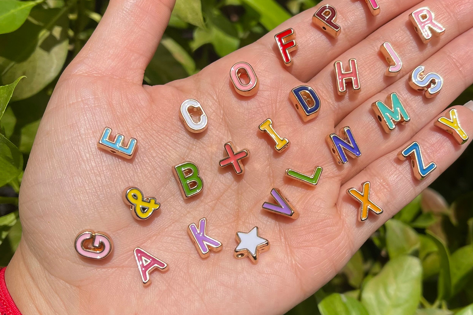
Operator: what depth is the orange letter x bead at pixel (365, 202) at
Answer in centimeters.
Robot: 20.0 centimeters.
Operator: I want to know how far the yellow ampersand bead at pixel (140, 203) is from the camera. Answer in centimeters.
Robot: 18.8 centimeters.
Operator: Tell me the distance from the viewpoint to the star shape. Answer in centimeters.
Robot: 19.5 centimeters.
